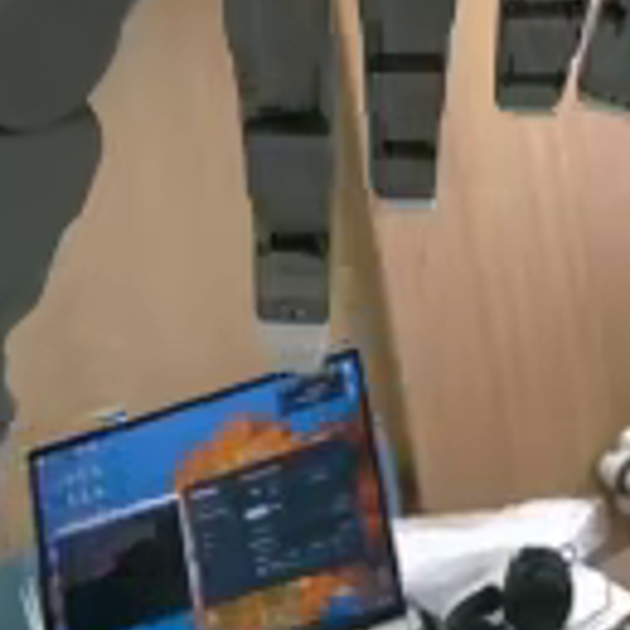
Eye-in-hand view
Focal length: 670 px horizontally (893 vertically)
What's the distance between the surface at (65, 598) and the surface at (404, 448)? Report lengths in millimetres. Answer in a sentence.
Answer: It's about 1932 millimeters.
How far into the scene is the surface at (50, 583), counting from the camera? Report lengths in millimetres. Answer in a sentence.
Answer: The depth is 1070 millimeters.
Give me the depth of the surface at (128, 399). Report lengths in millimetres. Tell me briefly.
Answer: Close to 2746 millimeters.
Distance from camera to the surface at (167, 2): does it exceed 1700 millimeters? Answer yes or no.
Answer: Yes.
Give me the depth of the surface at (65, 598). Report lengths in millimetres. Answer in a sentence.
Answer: That's 1064 millimeters.
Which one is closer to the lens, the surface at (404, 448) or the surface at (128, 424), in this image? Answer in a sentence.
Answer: The surface at (128, 424) is the nearer one.
